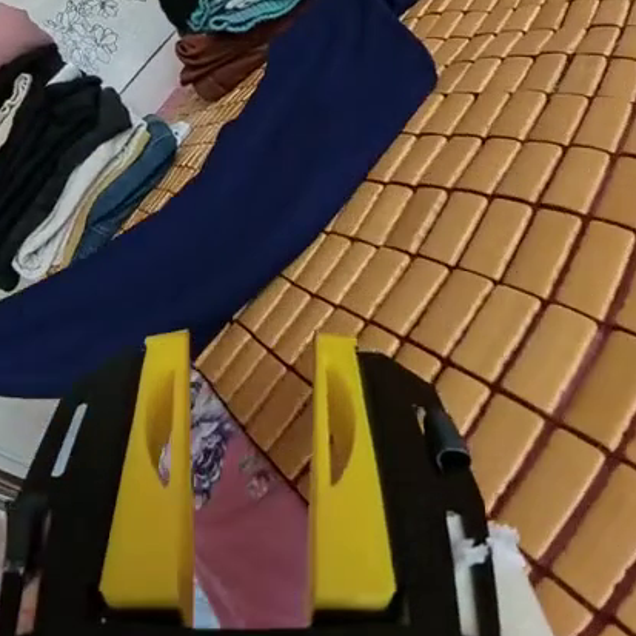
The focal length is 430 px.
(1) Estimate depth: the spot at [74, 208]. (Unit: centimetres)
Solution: 52.7
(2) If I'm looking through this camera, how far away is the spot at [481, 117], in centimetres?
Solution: 22.2
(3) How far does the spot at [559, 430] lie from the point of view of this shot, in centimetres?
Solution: 12.8
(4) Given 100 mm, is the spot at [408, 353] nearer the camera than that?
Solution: no
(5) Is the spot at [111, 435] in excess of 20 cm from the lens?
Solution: no
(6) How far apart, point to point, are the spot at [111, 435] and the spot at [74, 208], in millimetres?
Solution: 565
